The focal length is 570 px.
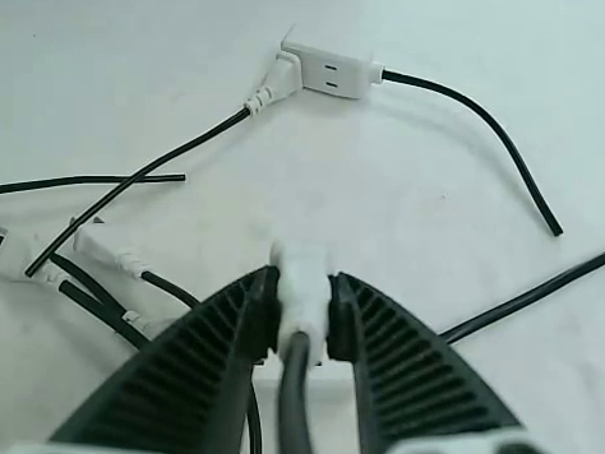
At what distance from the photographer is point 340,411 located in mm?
226

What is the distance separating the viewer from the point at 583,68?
1.020 feet

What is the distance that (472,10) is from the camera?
342 millimetres

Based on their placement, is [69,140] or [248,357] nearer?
[248,357]

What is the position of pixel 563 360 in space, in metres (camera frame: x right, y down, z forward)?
(0.104, 0.053, 0.229)

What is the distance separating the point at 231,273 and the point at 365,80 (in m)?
0.12

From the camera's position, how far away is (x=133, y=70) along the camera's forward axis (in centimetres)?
33.4

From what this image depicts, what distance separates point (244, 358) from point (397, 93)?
0.23m

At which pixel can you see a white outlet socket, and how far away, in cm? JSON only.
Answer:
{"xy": [332, 70], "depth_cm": 28.8}

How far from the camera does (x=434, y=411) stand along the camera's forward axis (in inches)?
3.50

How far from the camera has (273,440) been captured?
0.22 m

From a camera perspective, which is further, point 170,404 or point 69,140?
point 69,140

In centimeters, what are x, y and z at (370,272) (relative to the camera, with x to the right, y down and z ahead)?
(3.0, 2.0, 25.4)

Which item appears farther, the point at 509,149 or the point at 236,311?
the point at 509,149

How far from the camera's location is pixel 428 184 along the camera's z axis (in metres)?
0.28

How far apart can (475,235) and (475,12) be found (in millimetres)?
160

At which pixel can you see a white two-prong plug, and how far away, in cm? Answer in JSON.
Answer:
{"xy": [303, 297], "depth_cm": 12.9}

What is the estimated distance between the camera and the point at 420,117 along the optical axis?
0.980ft

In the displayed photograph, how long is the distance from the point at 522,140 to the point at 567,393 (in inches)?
4.97
